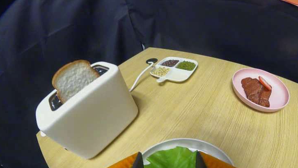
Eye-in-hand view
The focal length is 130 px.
### What's the distance from my viewpoint to the bread at pixel [73, 78]?
23.0 centimetres

### quick q: the pink dish at pixel [278, 104] under 10 centimetres from the cam? Yes or no?
no

### Find the distance between the white plate at pixel [208, 148] and the camera.
21.3 centimetres

